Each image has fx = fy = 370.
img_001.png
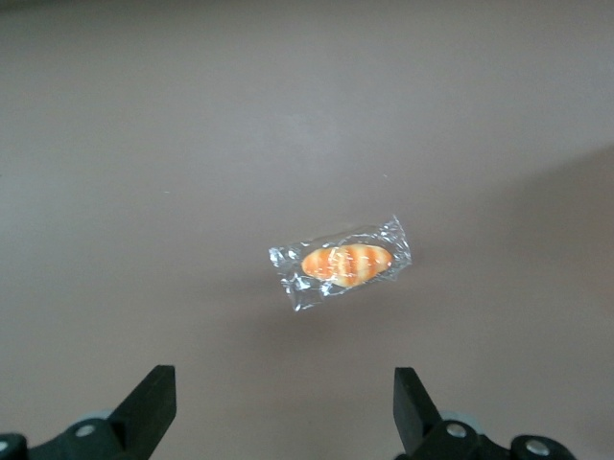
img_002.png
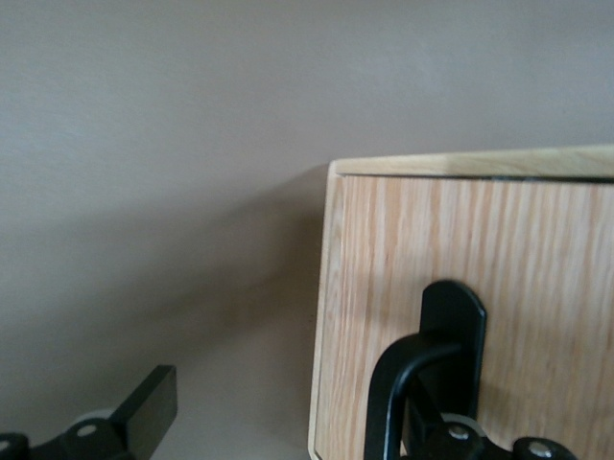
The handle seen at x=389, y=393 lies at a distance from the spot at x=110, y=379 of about 0.269 m.
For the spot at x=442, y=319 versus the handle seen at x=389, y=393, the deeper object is the spot at x=442, y=319.
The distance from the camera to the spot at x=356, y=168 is 0.344 m.
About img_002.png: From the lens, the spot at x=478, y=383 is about 0.213 m away.
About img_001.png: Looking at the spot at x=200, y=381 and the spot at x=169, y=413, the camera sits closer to the spot at x=169, y=413.
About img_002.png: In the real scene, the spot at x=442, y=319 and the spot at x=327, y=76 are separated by 0.275 m, point to point.
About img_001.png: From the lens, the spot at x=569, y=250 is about 0.577 m away.
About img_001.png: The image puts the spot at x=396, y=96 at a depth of 0.553 m.
